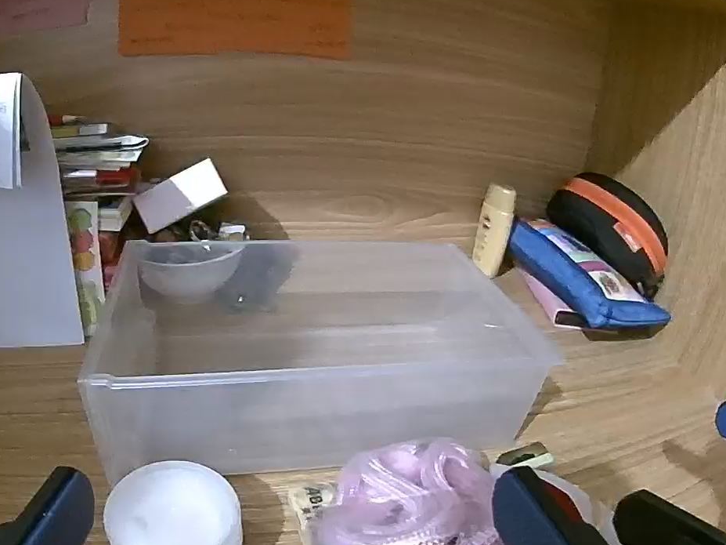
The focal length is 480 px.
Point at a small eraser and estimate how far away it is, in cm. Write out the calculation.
Location: (178, 196)
Edges: (140, 216), (219, 175)
Size in pixels = √((219 − 140)² + (216 − 175)²) = 89 px
True size ≈ 7.1 cm
Distance = focal length × true size ÷ size in pixels = 480 × 7.1 ÷ 89 = 38.3 cm
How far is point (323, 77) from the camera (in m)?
0.40
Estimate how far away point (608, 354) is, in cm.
38.3
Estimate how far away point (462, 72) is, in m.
0.41
